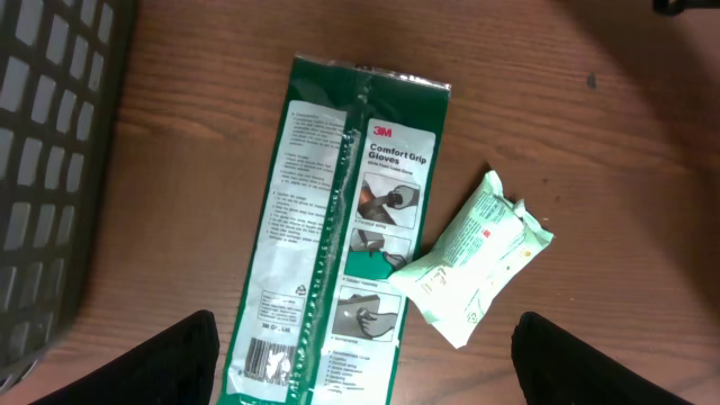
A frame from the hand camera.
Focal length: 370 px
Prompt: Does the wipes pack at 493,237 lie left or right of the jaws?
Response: right

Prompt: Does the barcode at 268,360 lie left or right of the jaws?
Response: left

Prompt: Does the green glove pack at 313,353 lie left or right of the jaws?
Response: left

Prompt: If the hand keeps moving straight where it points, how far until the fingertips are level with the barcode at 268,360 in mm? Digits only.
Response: 126

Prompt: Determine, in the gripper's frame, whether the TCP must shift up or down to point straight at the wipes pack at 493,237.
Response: down

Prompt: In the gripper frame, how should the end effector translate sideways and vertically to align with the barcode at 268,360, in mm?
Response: left 72 and down 158

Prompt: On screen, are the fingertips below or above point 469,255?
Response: below

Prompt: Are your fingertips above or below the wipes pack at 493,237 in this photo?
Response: below

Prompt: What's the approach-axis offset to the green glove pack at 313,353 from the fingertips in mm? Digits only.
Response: 131

